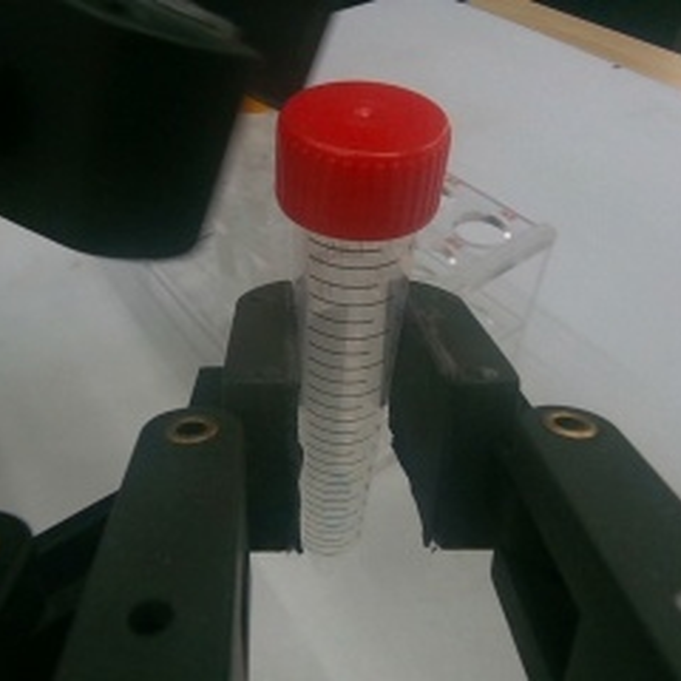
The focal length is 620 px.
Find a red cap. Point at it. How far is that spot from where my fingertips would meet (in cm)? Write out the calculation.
Where the fingertips would meet: pixel (348, 376), depth ≈ 11.2 cm
Red cap: pixel (364, 131), depth ≈ 6.3 cm
Ahead = object depth − fingertip depth = 6.3 − 11.2 = -4.9 cm
Right of the fingertips ≈ -0.2 cm
Down from the fingertips ≈ -2.8 cm
Straight-line distance = √(ahead² + right² + down²) = √((-4.9)² + (-0.2)² + (-2.8)²) = 5.6 cm
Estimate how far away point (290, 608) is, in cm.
18.4
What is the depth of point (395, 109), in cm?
6.6
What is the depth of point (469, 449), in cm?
7.5
